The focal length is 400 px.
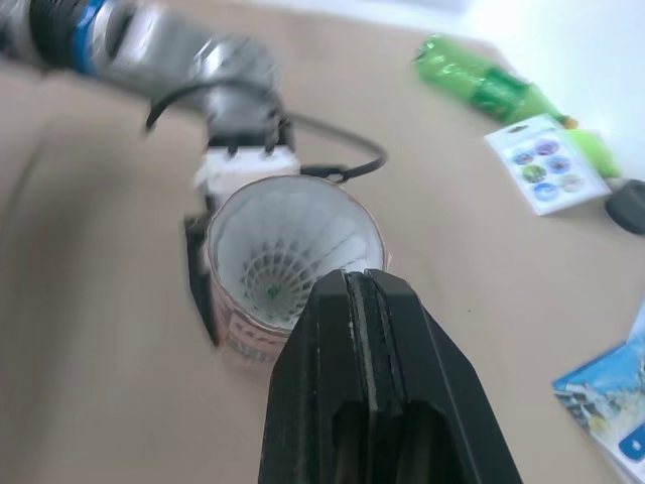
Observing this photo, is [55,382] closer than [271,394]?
No

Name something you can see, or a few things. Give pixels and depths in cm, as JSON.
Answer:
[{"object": "white shuttlecock", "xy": [287, 252], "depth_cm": 17.0}]

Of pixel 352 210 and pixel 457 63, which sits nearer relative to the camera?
pixel 352 210

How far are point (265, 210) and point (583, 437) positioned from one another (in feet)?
0.956

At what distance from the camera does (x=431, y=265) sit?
0.353m

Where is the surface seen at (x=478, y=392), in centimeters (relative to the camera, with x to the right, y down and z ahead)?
(2.5, 2.4, 6.3)

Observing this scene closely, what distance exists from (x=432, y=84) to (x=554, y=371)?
0.422 m

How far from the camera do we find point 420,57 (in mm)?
562

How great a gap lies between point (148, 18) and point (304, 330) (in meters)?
0.267

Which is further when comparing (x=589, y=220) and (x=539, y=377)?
(x=589, y=220)

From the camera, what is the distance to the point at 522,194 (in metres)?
0.454

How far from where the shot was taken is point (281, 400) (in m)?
0.061

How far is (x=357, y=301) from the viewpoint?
7.4cm

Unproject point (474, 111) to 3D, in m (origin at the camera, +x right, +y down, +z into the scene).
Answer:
(0.210, -0.186, 0.548)

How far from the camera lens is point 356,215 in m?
0.159

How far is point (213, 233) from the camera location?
0.469 feet

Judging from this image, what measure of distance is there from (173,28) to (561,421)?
0.388 metres

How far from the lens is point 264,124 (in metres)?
0.260
